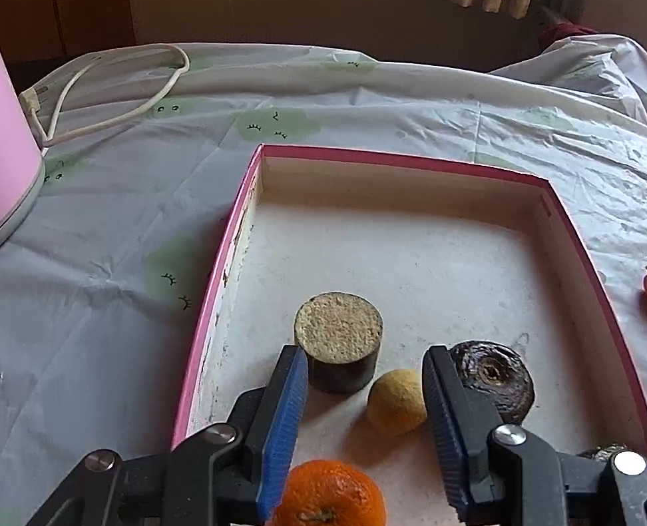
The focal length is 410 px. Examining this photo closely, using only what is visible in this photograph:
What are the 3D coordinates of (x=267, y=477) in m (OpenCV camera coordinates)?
(-0.012, 0.043, 0.074)

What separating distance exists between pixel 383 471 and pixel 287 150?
0.178m

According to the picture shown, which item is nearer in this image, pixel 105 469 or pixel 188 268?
pixel 105 469

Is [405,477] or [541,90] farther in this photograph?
[541,90]

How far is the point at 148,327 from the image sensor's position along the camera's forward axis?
0.188 metres

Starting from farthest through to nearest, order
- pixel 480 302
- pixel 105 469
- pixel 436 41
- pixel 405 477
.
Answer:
pixel 436 41
pixel 480 302
pixel 405 477
pixel 105 469

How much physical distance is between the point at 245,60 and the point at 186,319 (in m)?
0.300

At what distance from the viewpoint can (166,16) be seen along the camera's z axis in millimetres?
1261

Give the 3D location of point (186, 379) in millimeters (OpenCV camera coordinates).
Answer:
(-50, 41, 137)

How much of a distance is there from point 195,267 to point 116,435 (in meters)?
0.098

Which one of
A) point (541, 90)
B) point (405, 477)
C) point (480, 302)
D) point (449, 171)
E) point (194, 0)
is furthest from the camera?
point (194, 0)

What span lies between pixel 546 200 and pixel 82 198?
0.313 m

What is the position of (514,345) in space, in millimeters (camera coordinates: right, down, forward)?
(94, 42, 184)

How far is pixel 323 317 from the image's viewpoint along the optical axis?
0.162 meters

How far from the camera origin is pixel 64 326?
186 mm

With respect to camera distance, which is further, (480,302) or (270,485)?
(480,302)

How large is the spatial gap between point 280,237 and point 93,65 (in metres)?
0.381

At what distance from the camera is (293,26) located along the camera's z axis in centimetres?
117.7

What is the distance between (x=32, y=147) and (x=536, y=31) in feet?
3.845

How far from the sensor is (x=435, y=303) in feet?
0.658

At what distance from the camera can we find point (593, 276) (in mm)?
181

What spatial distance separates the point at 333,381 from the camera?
157mm

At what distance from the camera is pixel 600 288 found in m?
0.174
